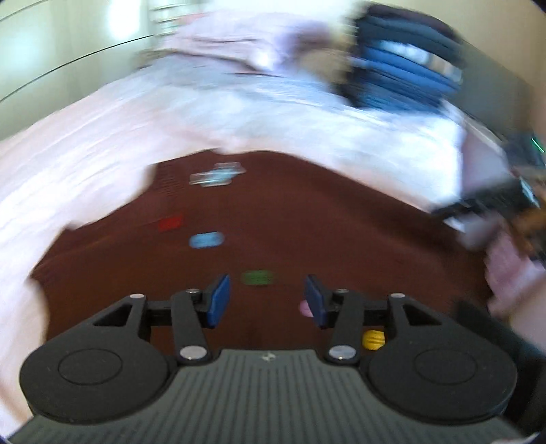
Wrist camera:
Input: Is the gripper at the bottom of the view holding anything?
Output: No, the black jaws at the bottom are open and do not appear to be holding anything.
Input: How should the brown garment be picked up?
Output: Pinch a fold of the fabric gently and lift it slowly so it doesn't snag or stretch.
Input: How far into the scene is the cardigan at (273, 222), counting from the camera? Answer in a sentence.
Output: Judging by eye, the cardigan at (273, 222) is 0.294 m from the camera.
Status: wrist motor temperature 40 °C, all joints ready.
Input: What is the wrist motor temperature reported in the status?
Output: 40 °C
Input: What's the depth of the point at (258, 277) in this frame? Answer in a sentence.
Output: In this image, the depth of the point at (258, 277) is roughly 0.241 m.
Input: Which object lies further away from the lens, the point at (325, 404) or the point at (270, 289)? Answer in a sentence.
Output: In terms of distance to the camera, between the point at (325, 404) and the point at (270, 289) the larger belongs to the point at (270, 289).
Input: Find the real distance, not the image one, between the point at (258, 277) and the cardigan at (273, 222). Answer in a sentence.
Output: Taking depth into account, the point at (258, 277) and the cardigan at (273, 222) are 0.076 m apart.
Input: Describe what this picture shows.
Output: A dark brown garment with small colorful spots is spread over a pale surface, with a stack of folded blue and dark fabric behind it and black gripper parts in the foreground and at the right.
